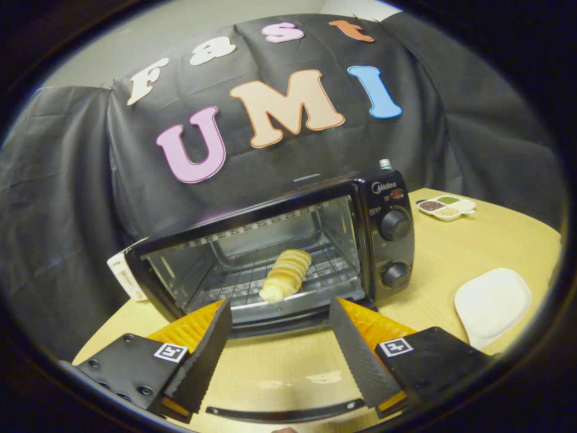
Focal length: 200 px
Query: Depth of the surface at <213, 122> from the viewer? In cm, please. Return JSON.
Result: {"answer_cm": 61.2}
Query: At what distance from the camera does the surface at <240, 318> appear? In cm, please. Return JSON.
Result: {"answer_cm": 24.1}
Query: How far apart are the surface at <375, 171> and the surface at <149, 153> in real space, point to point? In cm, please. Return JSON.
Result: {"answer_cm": 85.3}
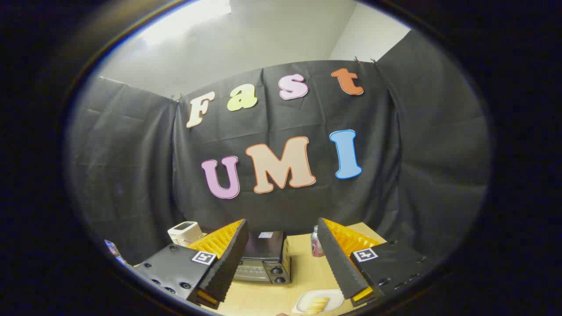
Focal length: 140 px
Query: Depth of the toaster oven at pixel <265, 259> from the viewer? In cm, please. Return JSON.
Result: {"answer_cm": 31.2}
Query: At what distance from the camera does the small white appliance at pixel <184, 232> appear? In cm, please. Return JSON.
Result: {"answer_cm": 54.0}
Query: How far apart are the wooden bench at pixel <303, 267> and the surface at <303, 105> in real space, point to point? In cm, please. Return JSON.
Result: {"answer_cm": 96.5}
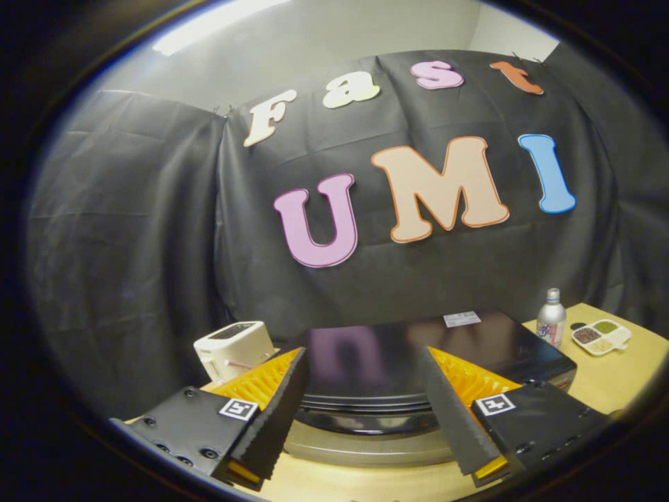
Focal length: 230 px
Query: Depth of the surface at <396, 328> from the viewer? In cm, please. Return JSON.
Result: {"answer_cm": 30.5}
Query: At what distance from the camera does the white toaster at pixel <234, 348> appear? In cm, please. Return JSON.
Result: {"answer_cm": 42.6}
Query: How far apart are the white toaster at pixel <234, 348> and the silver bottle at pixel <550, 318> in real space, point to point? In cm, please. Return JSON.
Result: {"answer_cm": 64.6}
